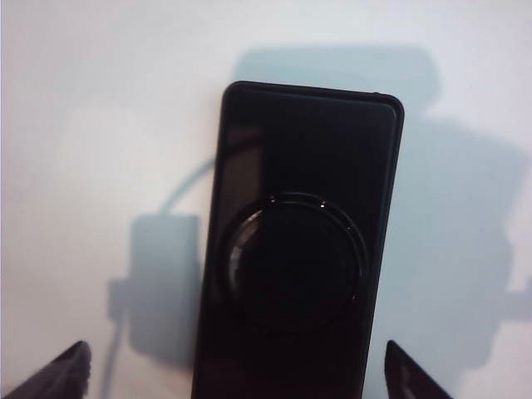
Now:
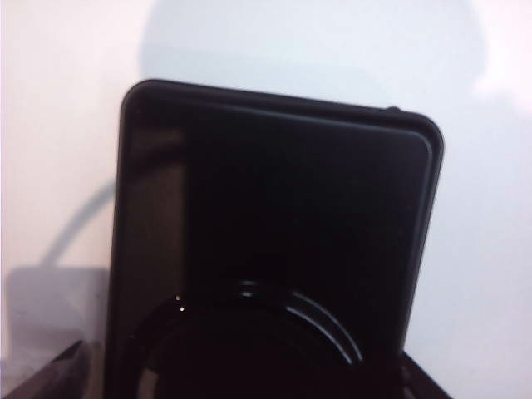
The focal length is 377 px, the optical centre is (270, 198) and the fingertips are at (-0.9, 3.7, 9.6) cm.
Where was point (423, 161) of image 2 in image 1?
[391, 120]
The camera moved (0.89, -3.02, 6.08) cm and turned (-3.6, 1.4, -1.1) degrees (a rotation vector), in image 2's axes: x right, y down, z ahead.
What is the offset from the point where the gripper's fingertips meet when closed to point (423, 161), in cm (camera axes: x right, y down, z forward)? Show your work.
Match in image 1: (391, 120)
Lens distortion: small
Without the rotation = (391, 120) rotated by (3.6, -1.4, 1.1) degrees = (384, 98)
Shift in y = 98 - 161 = -63 px
Pixels from centre = 98 - 198 = -100 px
Depth = (focal length * move down - pixels from centre * move ahead) / shift = (377 * (-3.02) - (-100) * 6.08) / (-63) = (-1138.54 - (-608)) / (-63) = -530.54 / (-63) = 8.4 cm
Right of the camera = (x - centre x) * depth / focal length = (423 - 270) * 8.4 / 377 = 3.4 cm
Down from the camera = (y - centre y) * depth / focal length = (161 - 198) * 8.4 / 377 = -0.8 cm
From the fingertips = (right, down, depth) - fingertips = (3.4, -0.8, 8.4) - (-0.9, 3.7, 9.6) = (4.3, -4.5, -1.2) cm
Is that point where the fingertips would close? no
